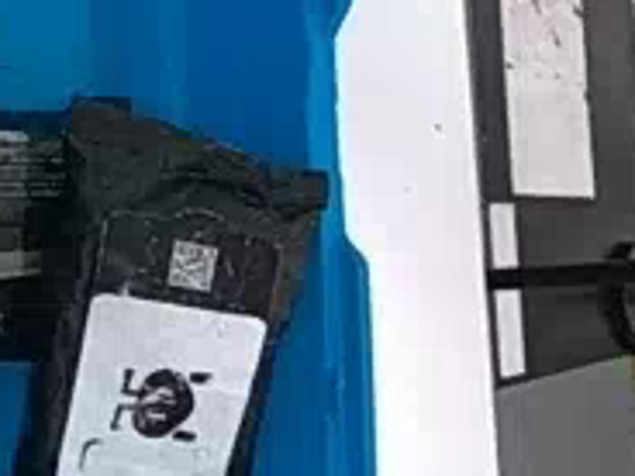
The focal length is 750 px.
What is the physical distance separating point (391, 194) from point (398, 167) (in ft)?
0.053

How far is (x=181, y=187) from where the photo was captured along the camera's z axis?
0.736 ft

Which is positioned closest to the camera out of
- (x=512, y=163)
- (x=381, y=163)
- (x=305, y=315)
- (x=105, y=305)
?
(x=105, y=305)

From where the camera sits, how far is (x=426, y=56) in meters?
0.417

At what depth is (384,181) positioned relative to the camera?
1.264ft

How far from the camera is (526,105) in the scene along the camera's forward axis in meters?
1.915

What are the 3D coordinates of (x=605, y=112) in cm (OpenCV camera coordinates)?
(80.0, -34.9, 219.4)

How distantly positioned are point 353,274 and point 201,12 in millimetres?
118

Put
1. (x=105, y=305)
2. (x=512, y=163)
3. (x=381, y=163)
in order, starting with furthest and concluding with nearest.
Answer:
(x=512, y=163) → (x=381, y=163) → (x=105, y=305)

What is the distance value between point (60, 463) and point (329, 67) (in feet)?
0.523

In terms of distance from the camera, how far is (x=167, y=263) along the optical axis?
218 mm

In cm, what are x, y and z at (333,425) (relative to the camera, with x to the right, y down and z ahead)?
(0.5, 6.4, 25.2)

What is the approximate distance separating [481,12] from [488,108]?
0.739 feet

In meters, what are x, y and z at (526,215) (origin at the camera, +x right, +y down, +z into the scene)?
(0.503, -0.051, 1.880)

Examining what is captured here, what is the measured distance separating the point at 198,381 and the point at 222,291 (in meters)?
0.031

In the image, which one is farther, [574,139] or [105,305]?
[574,139]

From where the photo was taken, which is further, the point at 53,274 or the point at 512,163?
the point at 512,163

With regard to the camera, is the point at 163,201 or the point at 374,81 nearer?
the point at 163,201

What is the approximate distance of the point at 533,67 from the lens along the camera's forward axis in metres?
1.952

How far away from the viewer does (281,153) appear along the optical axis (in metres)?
0.267

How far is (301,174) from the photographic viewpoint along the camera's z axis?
252 mm

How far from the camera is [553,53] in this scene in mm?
2028

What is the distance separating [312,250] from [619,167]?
2159 millimetres
